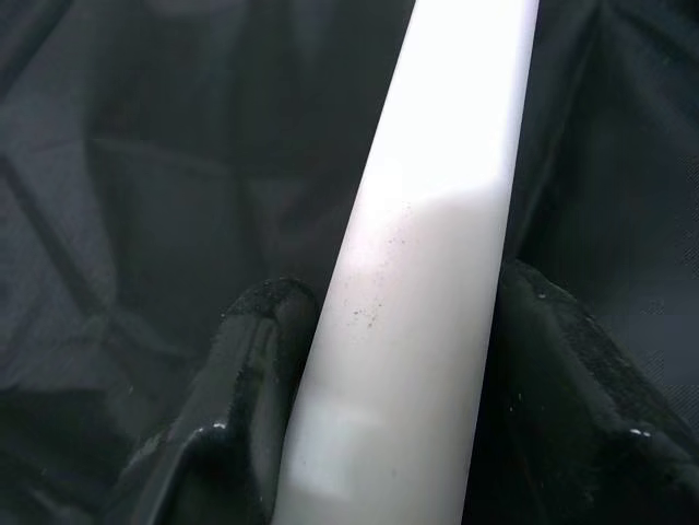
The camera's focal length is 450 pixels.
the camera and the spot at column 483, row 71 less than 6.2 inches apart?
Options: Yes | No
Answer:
Yes
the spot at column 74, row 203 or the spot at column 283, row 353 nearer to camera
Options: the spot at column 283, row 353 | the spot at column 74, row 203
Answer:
the spot at column 283, row 353
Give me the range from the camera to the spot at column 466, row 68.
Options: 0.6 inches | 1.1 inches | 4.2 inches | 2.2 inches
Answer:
4.2 inches
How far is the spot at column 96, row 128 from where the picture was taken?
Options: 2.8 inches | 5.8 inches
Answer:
5.8 inches
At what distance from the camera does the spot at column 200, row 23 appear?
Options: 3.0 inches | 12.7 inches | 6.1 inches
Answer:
6.1 inches
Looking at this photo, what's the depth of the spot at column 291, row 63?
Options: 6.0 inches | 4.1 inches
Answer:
6.0 inches
